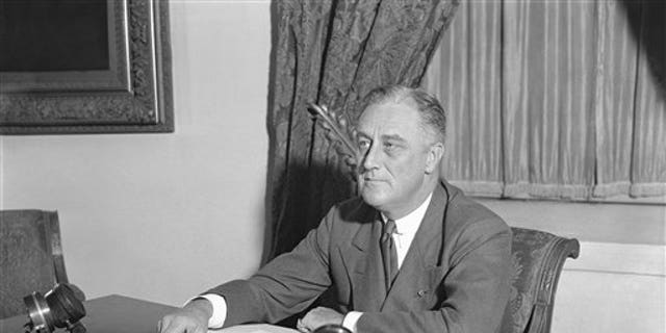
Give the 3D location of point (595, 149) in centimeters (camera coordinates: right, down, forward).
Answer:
(105, -7, 347)

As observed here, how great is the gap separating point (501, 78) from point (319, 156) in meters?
0.84

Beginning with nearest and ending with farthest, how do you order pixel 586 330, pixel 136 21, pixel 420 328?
1. pixel 420 328
2. pixel 586 330
3. pixel 136 21

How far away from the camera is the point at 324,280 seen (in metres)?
2.88

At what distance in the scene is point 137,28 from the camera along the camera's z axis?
14.1ft

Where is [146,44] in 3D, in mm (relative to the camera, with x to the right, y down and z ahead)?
(-927, -607, 4285)

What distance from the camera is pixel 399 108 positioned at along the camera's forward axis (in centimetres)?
256

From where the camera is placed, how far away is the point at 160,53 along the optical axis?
4293mm

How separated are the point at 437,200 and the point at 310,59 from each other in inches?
53.3

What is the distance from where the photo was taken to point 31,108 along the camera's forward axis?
180 inches

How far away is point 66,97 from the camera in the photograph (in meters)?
4.50

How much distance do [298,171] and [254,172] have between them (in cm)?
42

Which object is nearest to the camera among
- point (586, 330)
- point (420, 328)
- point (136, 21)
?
point (420, 328)

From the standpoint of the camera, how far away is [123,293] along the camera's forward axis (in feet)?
15.1

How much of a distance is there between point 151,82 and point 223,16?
1.61ft

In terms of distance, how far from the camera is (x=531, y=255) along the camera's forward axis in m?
2.70

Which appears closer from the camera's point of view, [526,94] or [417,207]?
[417,207]

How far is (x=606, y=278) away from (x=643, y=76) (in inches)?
31.6

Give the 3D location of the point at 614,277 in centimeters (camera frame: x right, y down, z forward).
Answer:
(110, 43, 338)

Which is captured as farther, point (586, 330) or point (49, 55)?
point (49, 55)

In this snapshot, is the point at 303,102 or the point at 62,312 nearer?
the point at 62,312

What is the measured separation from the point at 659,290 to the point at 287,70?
182cm

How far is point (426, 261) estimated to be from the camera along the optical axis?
2.59 m
